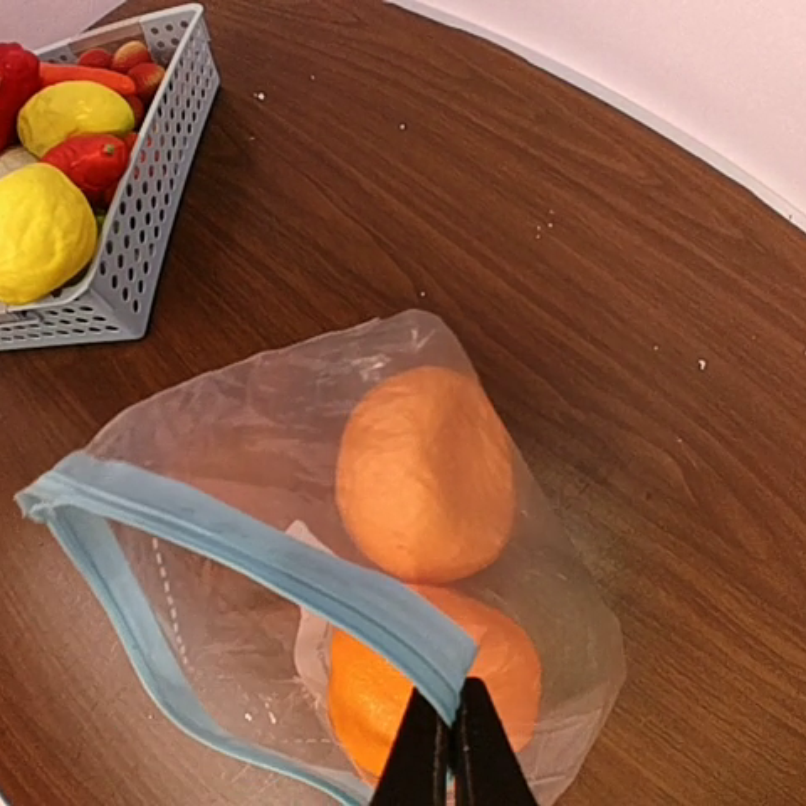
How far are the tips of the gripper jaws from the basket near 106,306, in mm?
310
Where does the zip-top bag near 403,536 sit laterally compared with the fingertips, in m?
0.018 to the left
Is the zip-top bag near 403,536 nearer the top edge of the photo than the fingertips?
yes
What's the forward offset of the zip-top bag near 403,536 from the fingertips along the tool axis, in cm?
10.2
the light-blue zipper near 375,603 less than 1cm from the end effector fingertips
no
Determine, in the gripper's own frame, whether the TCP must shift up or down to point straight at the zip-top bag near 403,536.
down
